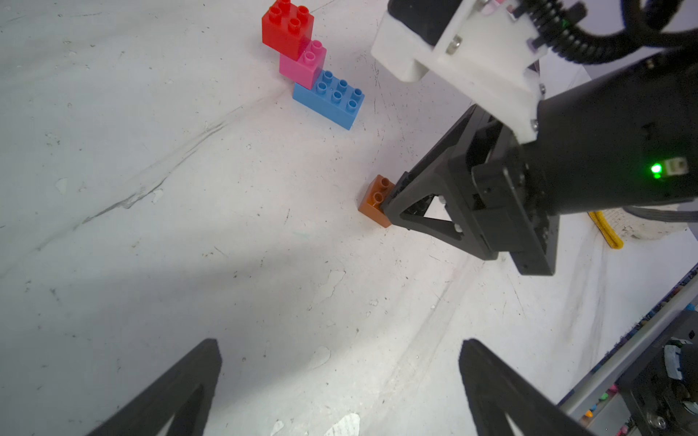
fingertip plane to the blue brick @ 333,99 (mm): 187
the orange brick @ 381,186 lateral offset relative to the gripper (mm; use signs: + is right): +34
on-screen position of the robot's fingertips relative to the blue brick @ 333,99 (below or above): below
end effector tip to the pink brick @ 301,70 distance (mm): 206
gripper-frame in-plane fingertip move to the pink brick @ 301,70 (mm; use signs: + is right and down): (-36, -97)
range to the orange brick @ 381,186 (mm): 220
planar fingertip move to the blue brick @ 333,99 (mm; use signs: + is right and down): (-10, -75)
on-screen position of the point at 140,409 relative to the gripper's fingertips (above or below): below
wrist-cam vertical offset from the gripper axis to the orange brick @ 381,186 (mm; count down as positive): -10
